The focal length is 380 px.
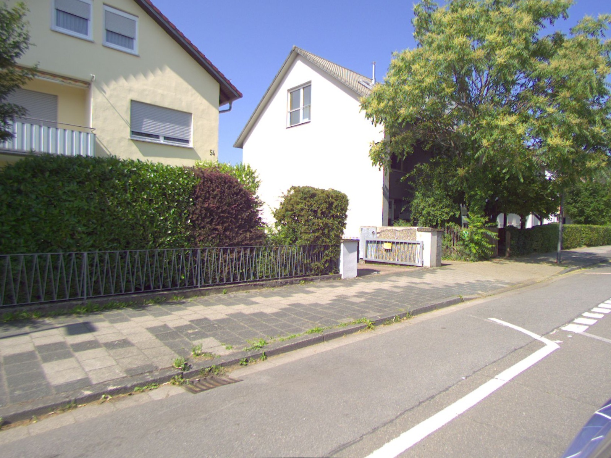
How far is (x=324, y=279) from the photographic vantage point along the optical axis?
30.4ft

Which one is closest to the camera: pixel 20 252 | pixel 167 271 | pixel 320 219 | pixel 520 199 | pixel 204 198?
pixel 20 252

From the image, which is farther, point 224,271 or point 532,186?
point 532,186

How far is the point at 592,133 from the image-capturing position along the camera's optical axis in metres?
12.6

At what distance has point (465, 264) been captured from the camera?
524 inches

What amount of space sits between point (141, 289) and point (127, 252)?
2.24 ft

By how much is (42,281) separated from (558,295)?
32.7ft

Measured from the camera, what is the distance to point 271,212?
378 inches

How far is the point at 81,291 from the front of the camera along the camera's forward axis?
6.31 meters

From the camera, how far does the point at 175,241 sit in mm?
7132

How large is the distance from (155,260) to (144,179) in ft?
4.71

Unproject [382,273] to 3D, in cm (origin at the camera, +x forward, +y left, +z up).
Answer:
(1055, -212, -118)

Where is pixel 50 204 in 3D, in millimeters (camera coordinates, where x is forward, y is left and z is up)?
(6065, 4102, 373)

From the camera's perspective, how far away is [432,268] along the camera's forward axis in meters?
11.9

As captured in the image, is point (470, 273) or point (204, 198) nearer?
point (204, 198)

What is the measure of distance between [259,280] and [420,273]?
203 inches

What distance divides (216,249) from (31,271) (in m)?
3.06

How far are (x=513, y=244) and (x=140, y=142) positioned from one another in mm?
16469

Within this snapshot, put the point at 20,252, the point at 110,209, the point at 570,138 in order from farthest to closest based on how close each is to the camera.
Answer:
1. the point at 570,138
2. the point at 110,209
3. the point at 20,252

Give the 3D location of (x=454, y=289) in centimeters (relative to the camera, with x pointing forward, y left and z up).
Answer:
(876, -342, -134)

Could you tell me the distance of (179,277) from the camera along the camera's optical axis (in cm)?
718

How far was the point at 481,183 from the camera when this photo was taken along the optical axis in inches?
607

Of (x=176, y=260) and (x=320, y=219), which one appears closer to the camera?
(x=176, y=260)
